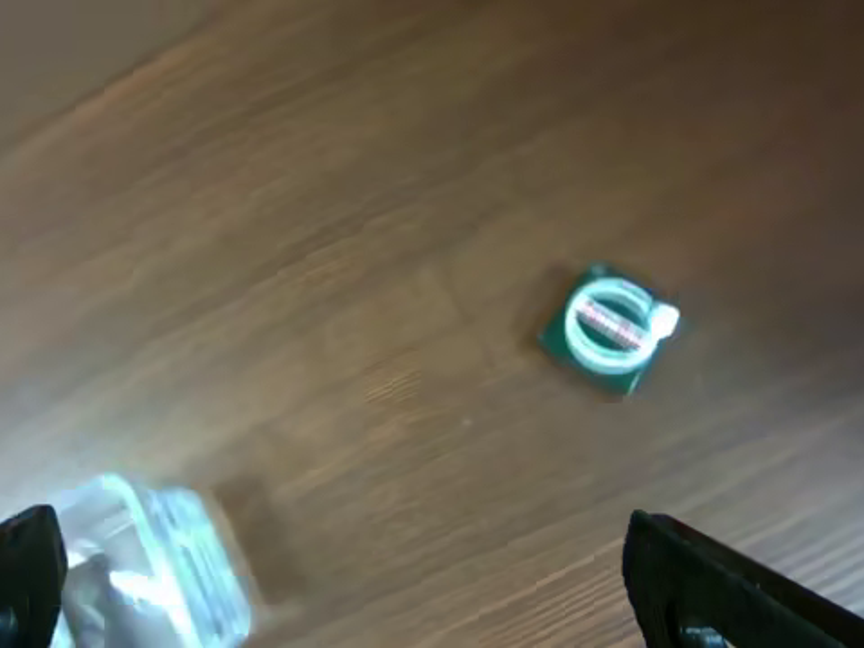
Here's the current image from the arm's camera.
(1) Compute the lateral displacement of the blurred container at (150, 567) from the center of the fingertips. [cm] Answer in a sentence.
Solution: Measured left/right from the fingertips, the blurred container at (150, 567) sits 12.4 cm to the left.
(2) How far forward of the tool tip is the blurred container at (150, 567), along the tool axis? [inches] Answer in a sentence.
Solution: To be level with the blurred container at (150, 567), the gripper must still advance 7.0 in.
